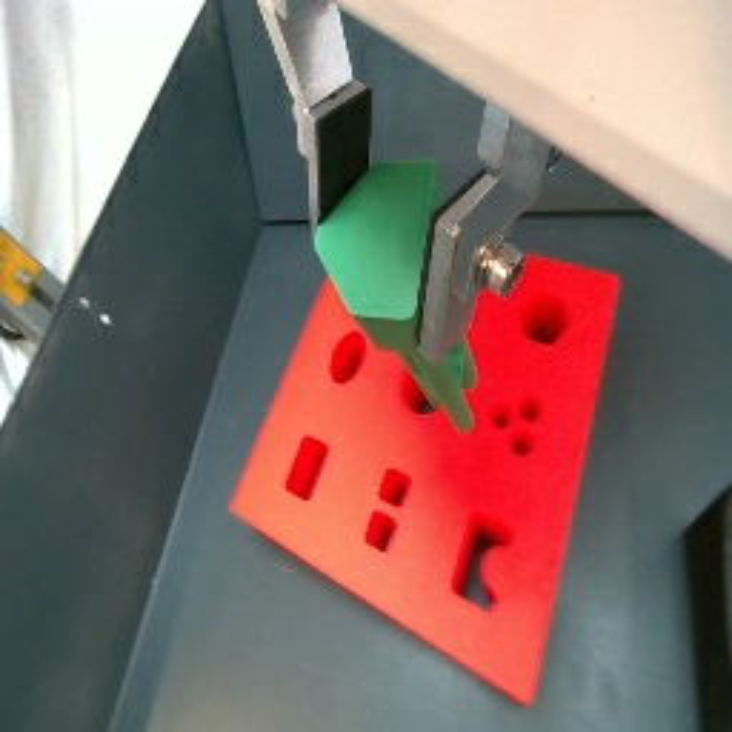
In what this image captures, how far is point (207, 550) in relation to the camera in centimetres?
39.8

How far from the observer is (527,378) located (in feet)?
1.044

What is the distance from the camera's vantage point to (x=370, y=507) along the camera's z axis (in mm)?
317

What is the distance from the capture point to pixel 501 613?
26.9cm

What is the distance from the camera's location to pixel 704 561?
0.264 meters

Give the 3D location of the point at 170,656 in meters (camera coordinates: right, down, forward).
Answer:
(-0.157, 0.180, 0.371)

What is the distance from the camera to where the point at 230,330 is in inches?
19.13

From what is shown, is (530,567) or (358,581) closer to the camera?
(530,567)

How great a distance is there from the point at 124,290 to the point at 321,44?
33.6cm

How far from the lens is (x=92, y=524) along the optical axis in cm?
36.2

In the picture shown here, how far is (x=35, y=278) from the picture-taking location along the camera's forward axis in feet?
1.248

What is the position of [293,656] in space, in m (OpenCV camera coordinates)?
(-0.050, 0.166, 0.343)

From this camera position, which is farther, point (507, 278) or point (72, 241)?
point (72, 241)

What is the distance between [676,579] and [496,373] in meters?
0.152

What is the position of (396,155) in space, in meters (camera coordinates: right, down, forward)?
(0.039, -0.162, 0.454)

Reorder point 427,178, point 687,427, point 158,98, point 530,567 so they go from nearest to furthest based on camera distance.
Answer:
point 427,178
point 530,567
point 687,427
point 158,98

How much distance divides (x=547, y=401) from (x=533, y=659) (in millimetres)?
124

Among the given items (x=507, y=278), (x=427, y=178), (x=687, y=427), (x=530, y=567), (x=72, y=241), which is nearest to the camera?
(x=507, y=278)

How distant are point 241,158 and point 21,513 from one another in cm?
33.8

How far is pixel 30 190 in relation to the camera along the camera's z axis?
17.19 inches

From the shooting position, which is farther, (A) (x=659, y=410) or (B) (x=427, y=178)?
(A) (x=659, y=410)

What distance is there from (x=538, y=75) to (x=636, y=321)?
357 millimetres

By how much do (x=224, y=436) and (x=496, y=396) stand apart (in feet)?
0.853
